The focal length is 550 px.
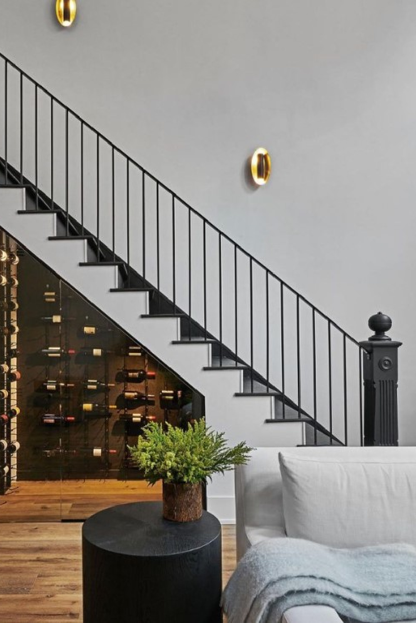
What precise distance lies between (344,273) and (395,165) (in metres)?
1.12

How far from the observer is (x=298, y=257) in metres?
5.06

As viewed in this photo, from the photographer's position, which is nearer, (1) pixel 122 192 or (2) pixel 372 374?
(2) pixel 372 374

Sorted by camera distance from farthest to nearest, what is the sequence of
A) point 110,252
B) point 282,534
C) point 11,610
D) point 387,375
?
point 110,252, point 387,375, point 11,610, point 282,534

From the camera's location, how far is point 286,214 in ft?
16.6

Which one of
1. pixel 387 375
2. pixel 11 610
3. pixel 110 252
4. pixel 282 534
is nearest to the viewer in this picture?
pixel 282 534

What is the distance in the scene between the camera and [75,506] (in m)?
3.82

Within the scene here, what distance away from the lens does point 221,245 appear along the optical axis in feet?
16.4

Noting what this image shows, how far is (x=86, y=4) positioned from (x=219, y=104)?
148 cm

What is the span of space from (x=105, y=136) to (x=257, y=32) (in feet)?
5.54

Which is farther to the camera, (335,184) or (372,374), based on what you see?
(335,184)

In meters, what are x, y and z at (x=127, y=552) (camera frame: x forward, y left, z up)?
(1.76, 0.26, -0.78)

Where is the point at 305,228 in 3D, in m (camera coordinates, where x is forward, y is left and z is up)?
(5.07, -0.91, 0.77)

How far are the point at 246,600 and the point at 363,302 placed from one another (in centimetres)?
381

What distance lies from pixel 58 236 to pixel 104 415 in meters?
1.31

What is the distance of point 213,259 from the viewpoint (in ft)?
16.5

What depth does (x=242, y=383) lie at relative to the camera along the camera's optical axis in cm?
393

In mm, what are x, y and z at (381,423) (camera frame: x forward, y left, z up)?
(3652, -1163, -748)

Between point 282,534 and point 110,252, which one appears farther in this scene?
point 110,252

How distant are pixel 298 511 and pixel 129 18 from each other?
4.61 metres

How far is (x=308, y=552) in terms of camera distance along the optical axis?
177 centimetres

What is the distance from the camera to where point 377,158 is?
509cm

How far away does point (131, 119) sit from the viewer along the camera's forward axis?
16.4 ft
